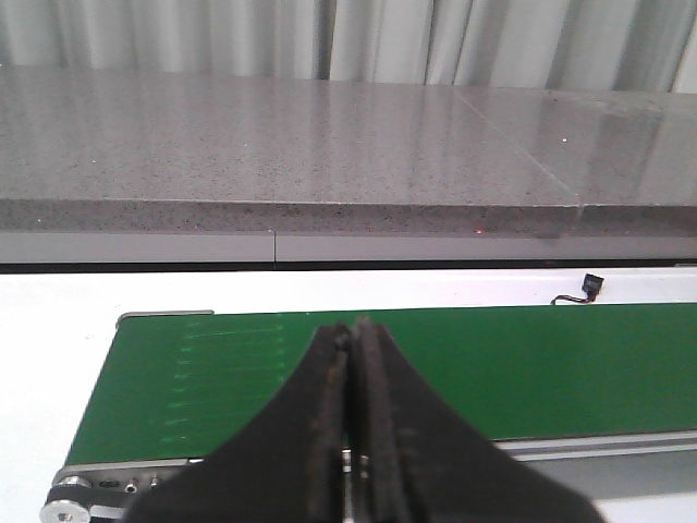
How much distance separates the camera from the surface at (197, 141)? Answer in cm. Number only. 77.3
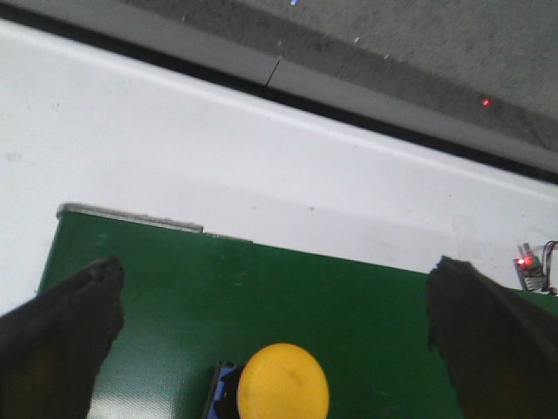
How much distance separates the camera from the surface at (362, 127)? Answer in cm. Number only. 45.6
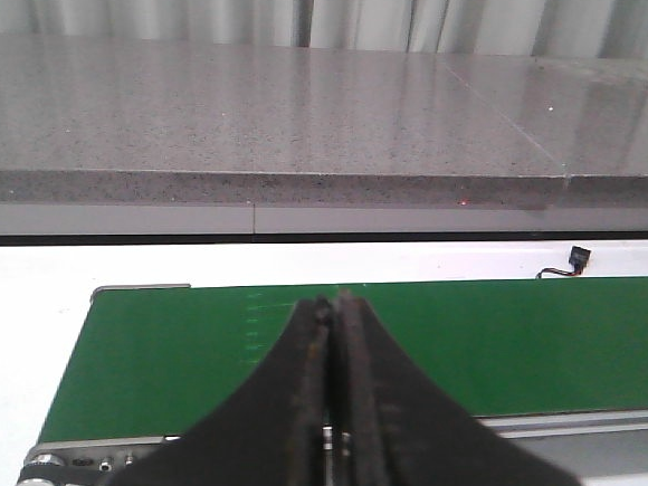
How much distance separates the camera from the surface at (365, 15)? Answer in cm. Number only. 114.8
